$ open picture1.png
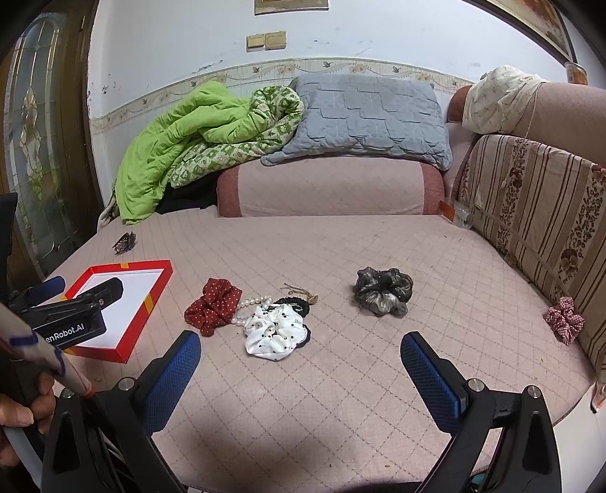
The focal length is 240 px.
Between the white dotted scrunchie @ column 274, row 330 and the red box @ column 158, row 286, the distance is 26 centimetres.
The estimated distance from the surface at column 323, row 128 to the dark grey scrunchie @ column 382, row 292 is 57 centimetres.
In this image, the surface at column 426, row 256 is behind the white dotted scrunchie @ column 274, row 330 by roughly 19 centimetres.
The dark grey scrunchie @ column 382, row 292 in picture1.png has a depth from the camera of 35 centimetres.
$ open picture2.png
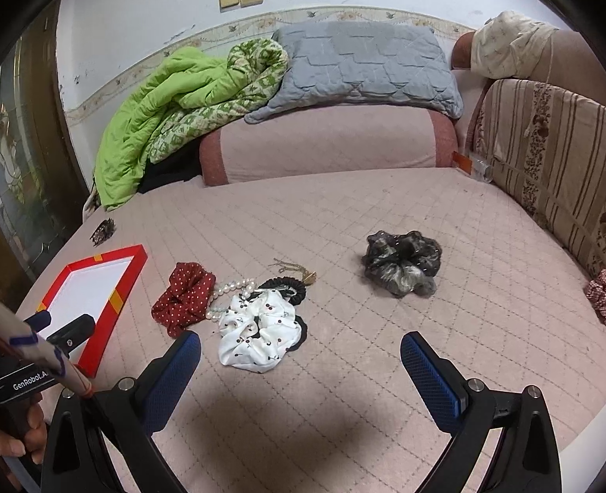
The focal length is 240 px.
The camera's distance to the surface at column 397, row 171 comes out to 57 centimetres.
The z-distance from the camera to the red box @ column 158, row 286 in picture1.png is 40 centimetres.
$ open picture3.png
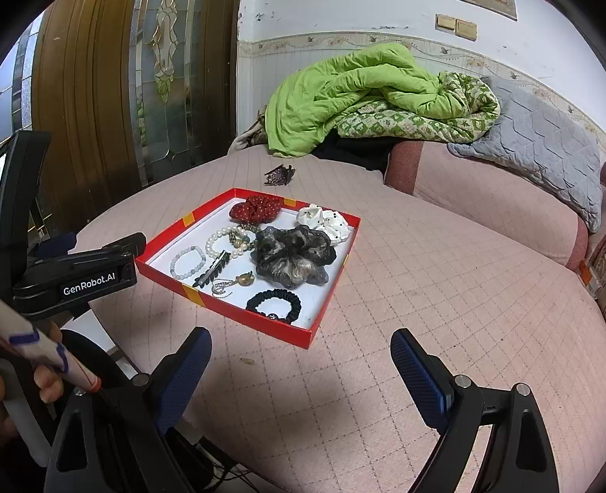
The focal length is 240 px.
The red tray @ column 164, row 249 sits 33 centimetres from the camera.
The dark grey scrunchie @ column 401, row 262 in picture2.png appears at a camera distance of 26 centimetres.
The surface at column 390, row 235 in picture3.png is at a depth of 43 centimetres.
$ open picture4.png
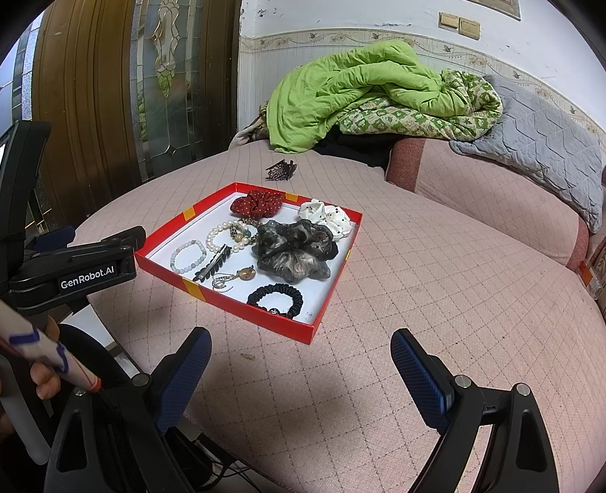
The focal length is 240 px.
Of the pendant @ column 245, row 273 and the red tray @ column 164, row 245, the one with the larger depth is the red tray.
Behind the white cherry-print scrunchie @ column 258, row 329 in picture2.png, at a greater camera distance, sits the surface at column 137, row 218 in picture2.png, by 33 centimetres.
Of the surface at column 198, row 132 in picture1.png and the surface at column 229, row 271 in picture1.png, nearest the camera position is the surface at column 229, row 271 in picture1.png.
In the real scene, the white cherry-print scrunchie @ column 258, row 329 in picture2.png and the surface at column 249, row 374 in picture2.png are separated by 5 centimetres, point to point.
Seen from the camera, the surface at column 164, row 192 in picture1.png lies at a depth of 81 centimetres.
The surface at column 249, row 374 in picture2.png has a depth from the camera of 20 centimetres.
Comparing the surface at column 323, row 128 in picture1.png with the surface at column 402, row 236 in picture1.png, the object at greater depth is the surface at column 323, row 128 in picture1.png.
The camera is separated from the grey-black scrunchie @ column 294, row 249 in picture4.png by 28 centimetres.
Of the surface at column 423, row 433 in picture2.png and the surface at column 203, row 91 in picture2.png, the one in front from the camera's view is the surface at column 423, row 433 in picture2.png.
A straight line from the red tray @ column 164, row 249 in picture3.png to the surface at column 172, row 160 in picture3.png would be 83 centimetres long.
